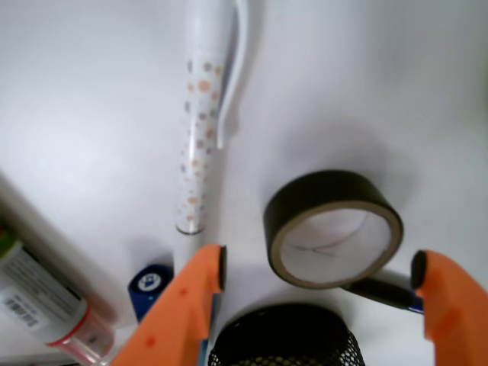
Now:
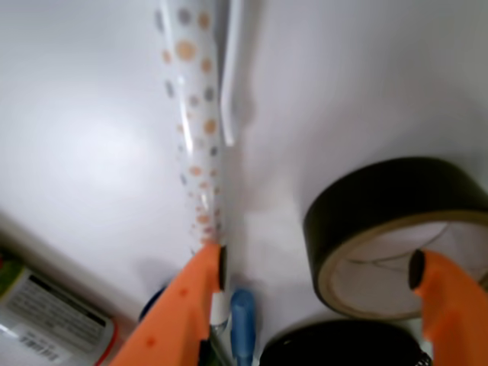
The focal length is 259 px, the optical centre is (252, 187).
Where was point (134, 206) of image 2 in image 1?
[134, 189]
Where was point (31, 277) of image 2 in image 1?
[24, 248]
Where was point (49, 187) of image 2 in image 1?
[65, 167]
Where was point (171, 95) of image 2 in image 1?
[187, 110]
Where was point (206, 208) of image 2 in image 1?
[196, 191]
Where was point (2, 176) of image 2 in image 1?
[25, 153]
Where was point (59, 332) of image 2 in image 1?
[43, 299]
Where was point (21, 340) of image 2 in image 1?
[7, 303]
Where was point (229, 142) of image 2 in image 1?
[220, 146]
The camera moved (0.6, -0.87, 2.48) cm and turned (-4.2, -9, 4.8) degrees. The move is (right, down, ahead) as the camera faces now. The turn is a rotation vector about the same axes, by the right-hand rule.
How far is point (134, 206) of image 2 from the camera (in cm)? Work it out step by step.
Match in image 1: (134, 189)
Lens distortion: small
With the camera's turn undone = (134, 189) rotated by (4.2, 9, -4.8) degrees = (180, 178)
Parallax in x = 180 - 134 = 46 px
Pixels from centre = 180 - 252 = -72 px
Depth = (focal length * move right - pixels from centre * move ahead) / parallax = (259 * 0.6 - (-72) * 2.48) / 46 = (155.4 - (-178.56)) / 46 = 333.96 / 46 = 7.3 cm
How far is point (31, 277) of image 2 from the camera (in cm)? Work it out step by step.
Match in image 1: (24, 248)
Lens distortion: small
With the camera's turn undone = (24, 248) rotated by (4.2, 9, -4.8) degrees = (95, 238)
Parallax in x = 95 - 31 = 64 px
Pixels from centre = 95 - 252 = -157 px
Depth = (focal length * move right - pixels from centre * move ahead) / parallax = (259 * 0.6 - (-157) * 2.48) / 64 = (155.4 - (-389.36)) / 64 = 544.76 / 64 = 8.5 cm
